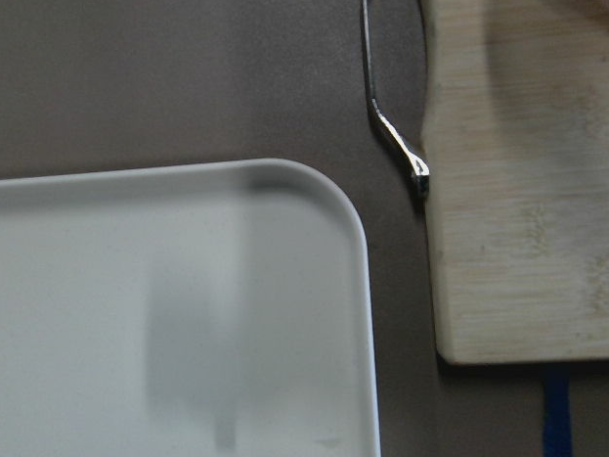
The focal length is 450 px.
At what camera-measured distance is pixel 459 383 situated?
0.530 feet

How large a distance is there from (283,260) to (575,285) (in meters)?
0.099

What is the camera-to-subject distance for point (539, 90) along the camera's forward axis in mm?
151

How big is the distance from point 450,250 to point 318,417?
3.03 inches

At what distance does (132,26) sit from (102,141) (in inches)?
1.88

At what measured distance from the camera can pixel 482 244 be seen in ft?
0.494

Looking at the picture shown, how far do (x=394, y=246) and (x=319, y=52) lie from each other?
0.079 metres

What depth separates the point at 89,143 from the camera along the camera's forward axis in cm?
18.0

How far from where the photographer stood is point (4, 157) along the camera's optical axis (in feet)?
0.601

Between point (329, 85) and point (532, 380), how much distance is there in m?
0.130

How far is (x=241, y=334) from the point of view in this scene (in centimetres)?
16.9

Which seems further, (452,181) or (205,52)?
(205,52)

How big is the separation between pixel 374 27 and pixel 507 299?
4.34 inches

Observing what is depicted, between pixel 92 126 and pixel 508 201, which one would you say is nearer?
pixel 508 201

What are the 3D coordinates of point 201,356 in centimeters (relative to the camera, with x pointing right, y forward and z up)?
(-3.9, 17.0, -4.8)

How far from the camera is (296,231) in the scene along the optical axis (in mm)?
170

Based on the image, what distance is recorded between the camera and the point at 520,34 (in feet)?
0.500

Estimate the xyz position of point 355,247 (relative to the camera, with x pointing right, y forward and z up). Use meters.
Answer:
(0.019, 0.166, -0.007)

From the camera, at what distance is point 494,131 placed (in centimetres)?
15.2

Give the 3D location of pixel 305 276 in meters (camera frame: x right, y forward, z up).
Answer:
(0.000, 0.168, -0.018)
